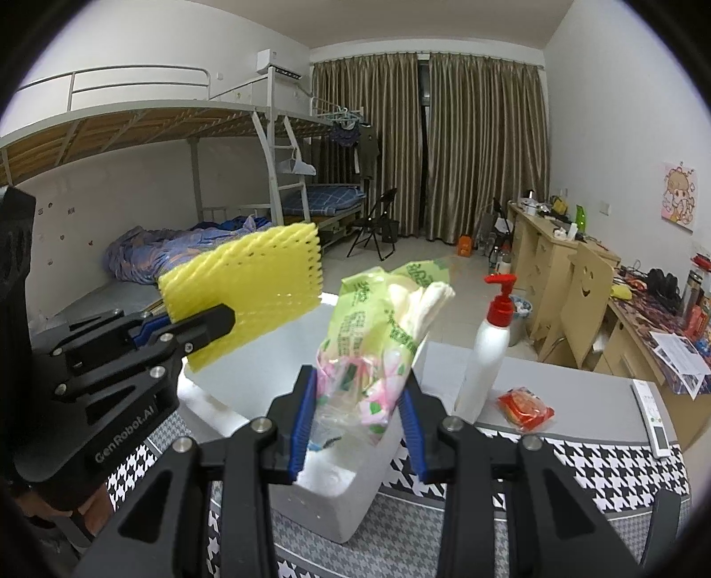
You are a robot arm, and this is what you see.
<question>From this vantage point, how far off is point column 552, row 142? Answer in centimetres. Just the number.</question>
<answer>230</answer>
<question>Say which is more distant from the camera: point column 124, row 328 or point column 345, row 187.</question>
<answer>point column 345, row 187</answer>
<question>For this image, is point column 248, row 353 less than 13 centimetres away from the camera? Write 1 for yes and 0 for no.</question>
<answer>0</answer>
